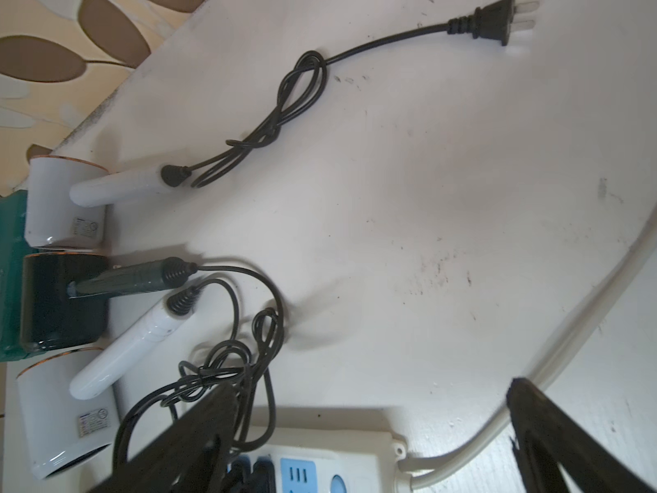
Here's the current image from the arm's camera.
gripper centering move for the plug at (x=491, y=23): right 8.4 cm, up 12.9 cm
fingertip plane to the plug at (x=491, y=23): 17.4 cm
